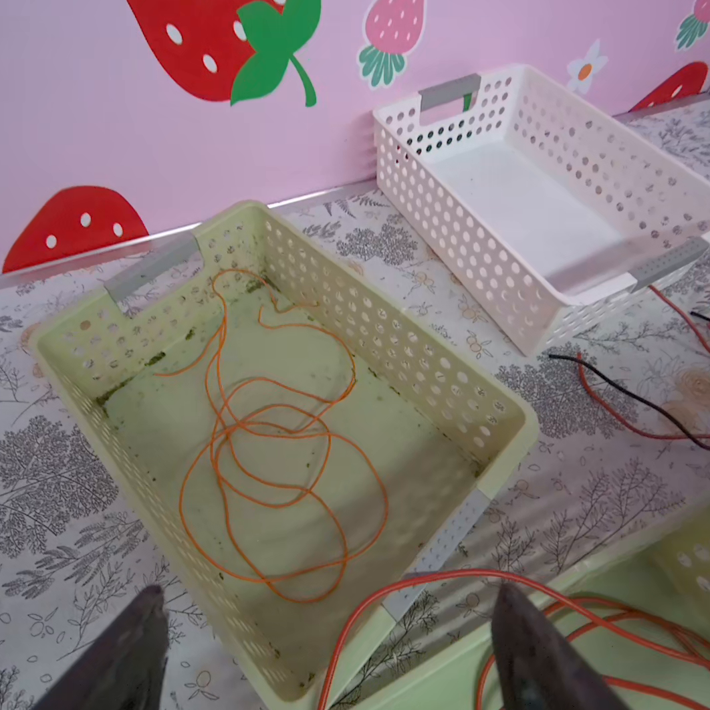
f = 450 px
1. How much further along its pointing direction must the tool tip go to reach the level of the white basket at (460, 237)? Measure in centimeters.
The forward distance from the fingertips along the gripper's axis to the white basket at (460, 237) is 34.9 centimeters.
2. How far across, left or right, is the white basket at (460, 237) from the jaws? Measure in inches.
Seen from the wrist camera, the white basket at (460, 237) is offset from the fingertips by 4.8 inches to the right.
